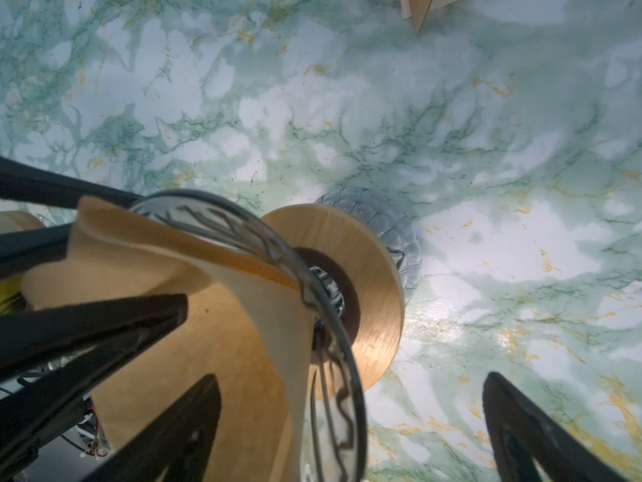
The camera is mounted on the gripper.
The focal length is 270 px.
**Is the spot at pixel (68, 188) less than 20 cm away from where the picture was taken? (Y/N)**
Y.

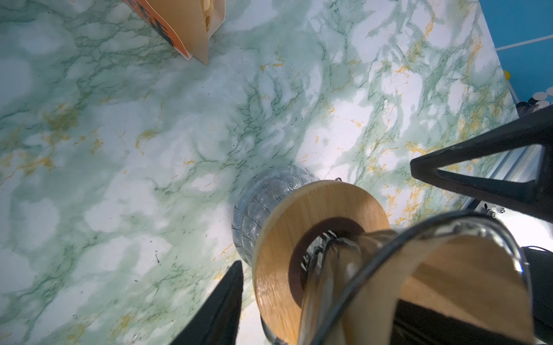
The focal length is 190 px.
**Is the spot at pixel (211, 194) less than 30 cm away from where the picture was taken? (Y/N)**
Y.

